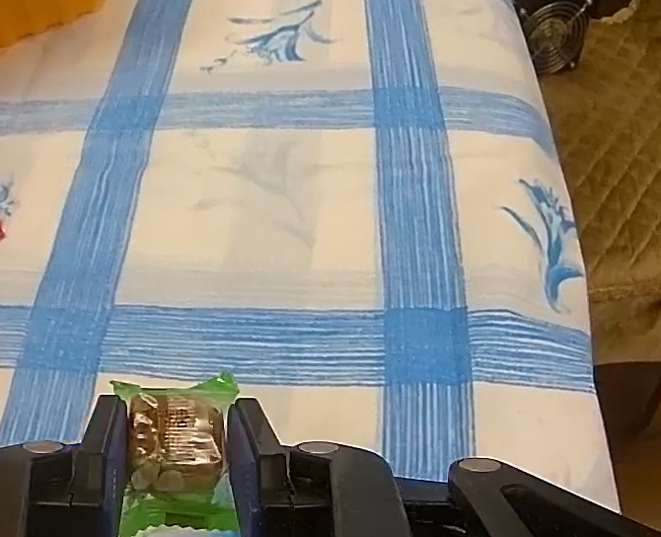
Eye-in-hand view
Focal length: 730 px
Query: Say the depth of pixel (549, 49). Give it in mm.
Result: 803
Query: Depth to pixel (147, 483), please. Give it in mm.
Result: 123
Query: camera to pixel (656, 355) longer than camera to pixel (313, 486)? Write 1 for yes and 0 for no.
Result: 1
Query: Estimate how far from the lens pixel (566, 413) is. Give it in mm.
Result: 219
Query: Distance from camera: which is greater, pixel (596, 143) or pixel (461, 307)?
Result: pixel (596, 143)
